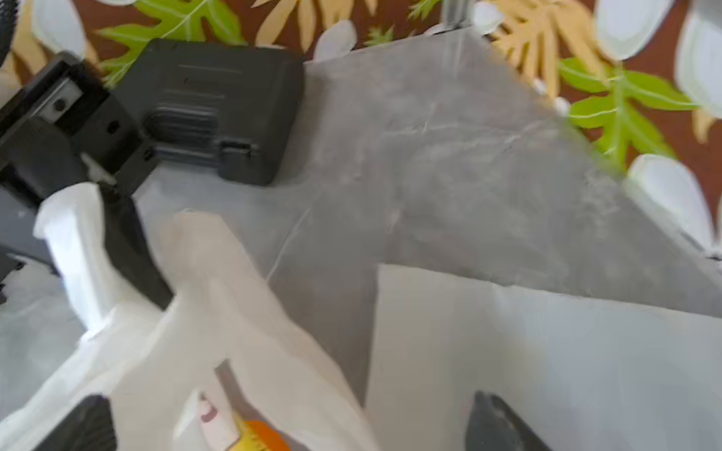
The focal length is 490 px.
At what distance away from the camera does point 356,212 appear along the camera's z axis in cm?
56.2

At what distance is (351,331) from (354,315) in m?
0.015

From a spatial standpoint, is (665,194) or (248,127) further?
(665,194)

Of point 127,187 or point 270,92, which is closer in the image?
point 127,187

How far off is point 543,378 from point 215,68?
0.474 metres

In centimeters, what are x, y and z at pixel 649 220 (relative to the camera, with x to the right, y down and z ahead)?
(29.7, -1.1, 57.7)

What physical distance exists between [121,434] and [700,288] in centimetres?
54.5

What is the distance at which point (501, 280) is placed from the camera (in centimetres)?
52.4

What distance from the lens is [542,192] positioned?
1.943 feet

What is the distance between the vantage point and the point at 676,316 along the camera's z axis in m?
0.485

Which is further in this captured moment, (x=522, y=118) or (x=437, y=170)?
(x=522, y=118)

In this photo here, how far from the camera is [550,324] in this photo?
481 mm

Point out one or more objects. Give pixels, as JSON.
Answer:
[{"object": "translucent white cartoon-printed plastic bag", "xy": [242, 334]}]

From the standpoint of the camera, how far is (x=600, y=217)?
1.890 ft

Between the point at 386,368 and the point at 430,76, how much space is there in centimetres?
41.5

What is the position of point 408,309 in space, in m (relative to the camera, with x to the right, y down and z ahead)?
(0.040, 0.068, 0.485)

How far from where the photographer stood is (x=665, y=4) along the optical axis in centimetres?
52.0

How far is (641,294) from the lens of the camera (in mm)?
524
